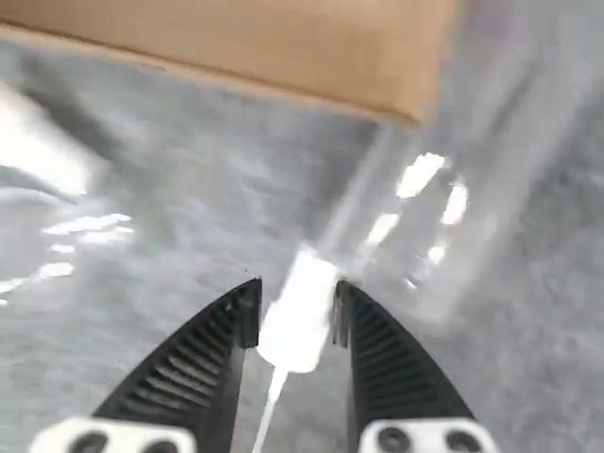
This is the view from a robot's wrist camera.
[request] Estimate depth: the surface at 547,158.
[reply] around 140 mm
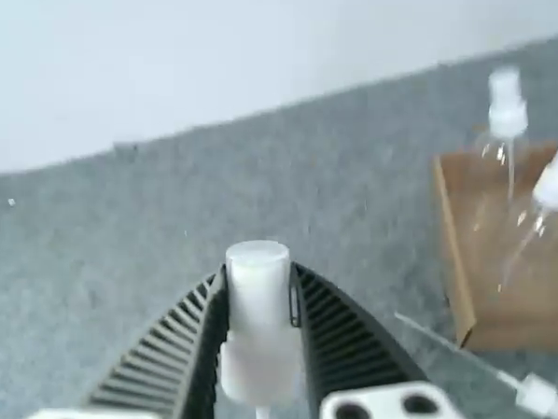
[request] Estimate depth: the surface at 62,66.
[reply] around 472 mm
